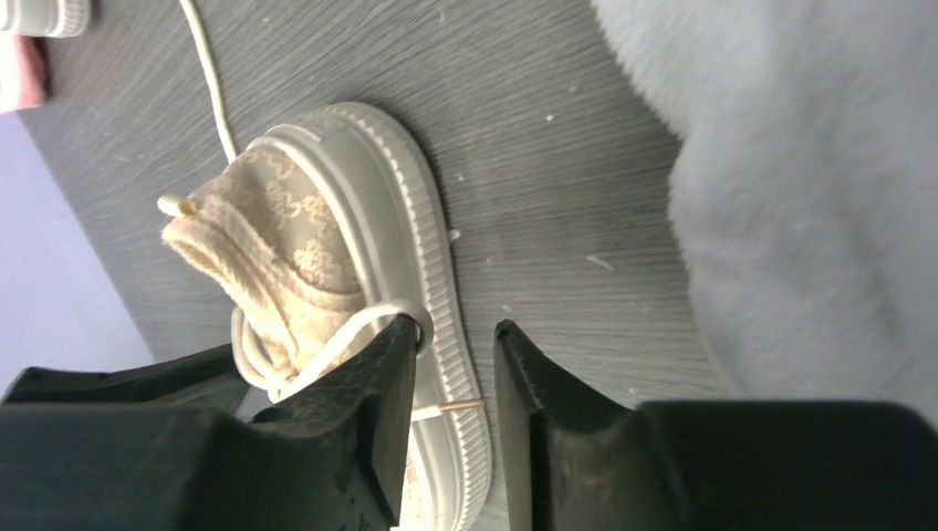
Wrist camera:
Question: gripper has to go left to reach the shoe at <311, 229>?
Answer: yes

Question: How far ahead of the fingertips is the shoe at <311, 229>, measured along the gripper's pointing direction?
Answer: 39 mm

